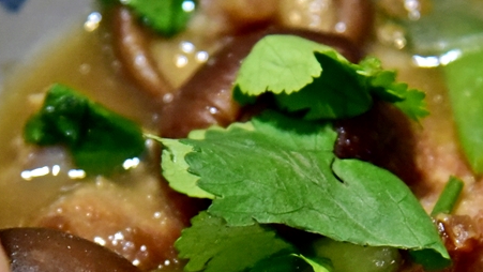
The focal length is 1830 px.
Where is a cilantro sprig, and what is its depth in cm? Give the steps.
Location: (284, 194)
Edge pixels: (164, 176), (427, 213)
Apparent size = √((427 − 164)² + (213 − 176)²) = 266 px
Actual size ≈ 3.4 cm
Distance from the camera = focal length × actual size ÷ apparent size = 1830 × 3.4 ÷ 266 = 23.4 cm
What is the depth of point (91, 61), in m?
0.270
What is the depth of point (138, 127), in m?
0.258
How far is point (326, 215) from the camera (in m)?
0.231
